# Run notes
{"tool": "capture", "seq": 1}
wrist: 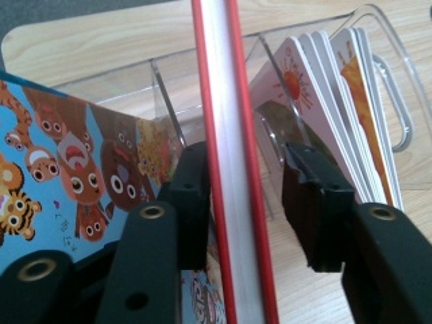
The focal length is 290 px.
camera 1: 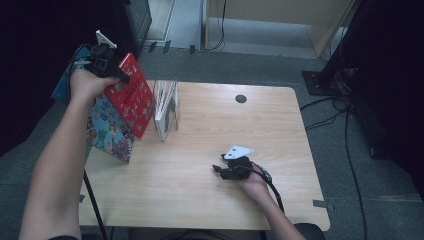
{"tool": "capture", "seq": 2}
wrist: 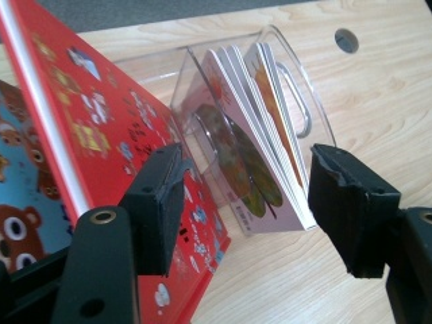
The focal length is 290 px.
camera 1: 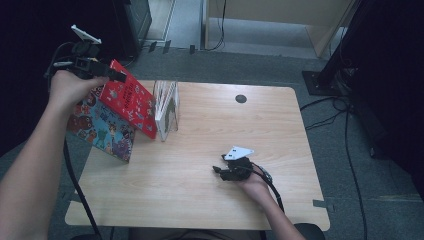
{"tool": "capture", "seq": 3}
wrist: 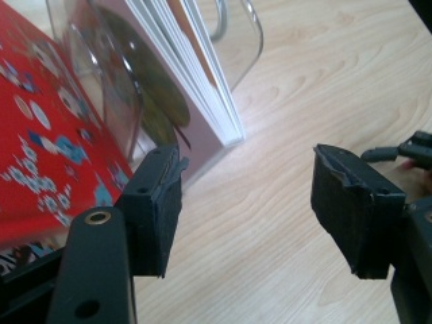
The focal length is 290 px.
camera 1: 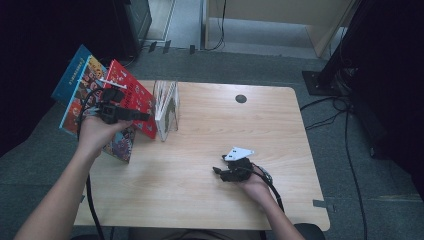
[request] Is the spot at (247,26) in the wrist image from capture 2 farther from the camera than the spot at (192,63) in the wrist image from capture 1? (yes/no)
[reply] Yes.
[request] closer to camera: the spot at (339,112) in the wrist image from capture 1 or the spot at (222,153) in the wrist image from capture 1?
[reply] spot at (222,153) in the wrist image from capture 1
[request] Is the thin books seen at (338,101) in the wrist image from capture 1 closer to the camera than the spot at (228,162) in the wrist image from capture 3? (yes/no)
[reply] Yes.
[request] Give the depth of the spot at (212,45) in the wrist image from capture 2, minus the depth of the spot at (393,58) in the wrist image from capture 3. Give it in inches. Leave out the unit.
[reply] -7.4
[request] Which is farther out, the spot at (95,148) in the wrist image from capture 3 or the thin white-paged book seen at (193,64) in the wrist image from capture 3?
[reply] spot at (95,148) in the wrist image from capture 3
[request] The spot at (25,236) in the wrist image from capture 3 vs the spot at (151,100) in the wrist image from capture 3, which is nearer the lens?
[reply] spot at (25,236) in the wrist image from capture 3
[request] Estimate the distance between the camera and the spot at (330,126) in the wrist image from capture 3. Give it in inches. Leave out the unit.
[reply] 14.6
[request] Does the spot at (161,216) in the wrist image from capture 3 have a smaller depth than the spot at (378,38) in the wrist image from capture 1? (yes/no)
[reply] Yes.
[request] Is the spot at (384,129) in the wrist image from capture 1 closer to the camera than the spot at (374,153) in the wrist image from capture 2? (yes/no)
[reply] Yes.
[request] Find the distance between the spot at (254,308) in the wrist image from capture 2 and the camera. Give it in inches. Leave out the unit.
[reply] 13.5
